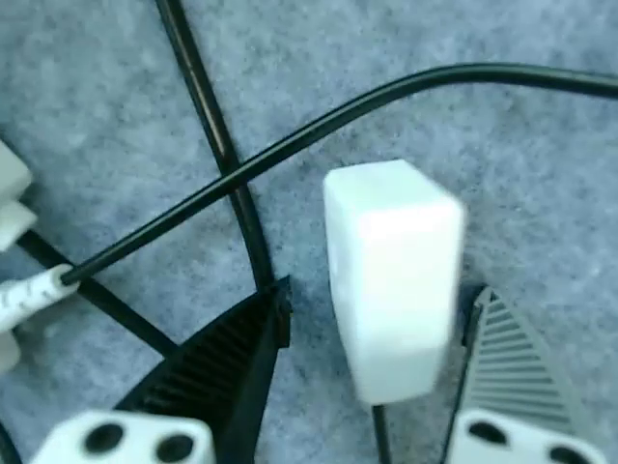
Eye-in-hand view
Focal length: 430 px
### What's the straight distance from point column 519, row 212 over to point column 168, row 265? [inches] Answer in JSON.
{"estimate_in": 4.3}

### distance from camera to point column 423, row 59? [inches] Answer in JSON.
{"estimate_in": 4.5}

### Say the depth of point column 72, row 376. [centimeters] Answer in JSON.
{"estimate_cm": 16.2}

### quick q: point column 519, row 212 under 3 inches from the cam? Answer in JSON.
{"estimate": false}

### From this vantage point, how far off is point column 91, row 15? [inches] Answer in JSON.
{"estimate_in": 4.7}

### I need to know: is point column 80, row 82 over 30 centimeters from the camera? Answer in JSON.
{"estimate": false}

